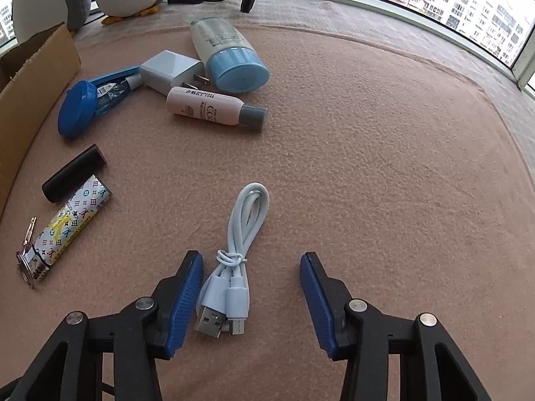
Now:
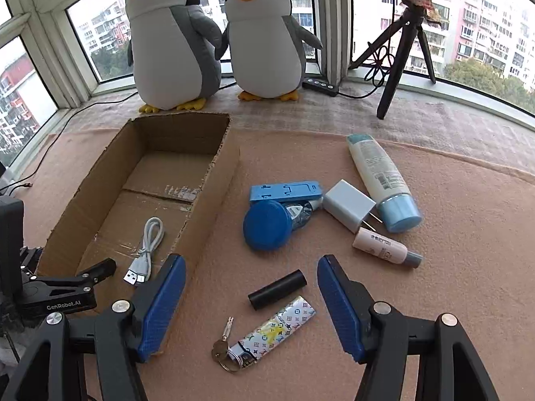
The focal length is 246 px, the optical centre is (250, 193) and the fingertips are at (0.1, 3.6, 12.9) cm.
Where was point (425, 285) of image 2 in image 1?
[283, 152]
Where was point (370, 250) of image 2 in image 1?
[188, 110]
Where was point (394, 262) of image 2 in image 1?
[227, 123]
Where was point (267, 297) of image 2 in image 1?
[60, 184]
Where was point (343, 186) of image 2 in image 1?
[166, 55]
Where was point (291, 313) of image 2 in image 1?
[79, 196]
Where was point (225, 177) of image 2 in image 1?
[57, 81]
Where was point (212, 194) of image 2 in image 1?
[34, 95]
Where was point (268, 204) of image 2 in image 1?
[76, 88]
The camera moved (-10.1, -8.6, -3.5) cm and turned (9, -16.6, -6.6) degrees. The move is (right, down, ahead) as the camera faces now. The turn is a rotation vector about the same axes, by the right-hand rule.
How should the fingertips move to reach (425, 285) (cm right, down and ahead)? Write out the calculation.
Same point in image 1: (283, 152)
Lens distortion: too large to triangulate
Estimated depth: about 18.0 cm
Right of the camera: about 16.7 cm
Down from the camera: about 8.8 cm
From the fingertips = (right, down, depth) - fingertips = (16.7, 8.8, 18.0) - (0.1, 3.6, 12.9) = (16.6, 5.2, 5.1) cm
Between the fingers? no
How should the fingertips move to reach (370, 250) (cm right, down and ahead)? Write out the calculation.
Same point in image 1: (188, 110)
Lens distortion: too large to triangulate
Estimated depth: about 20.5 cm
Right of the camera: about 11.1 cm
Down from the camera: about 5.3 cm
From the fingertips = (right, down, depth) - fingertips = (11.1, 5.3, 20.5) - (0.1, 3.6, 12.9) = (11.0, 1.7, 7.6) cm
Between the fingers? no
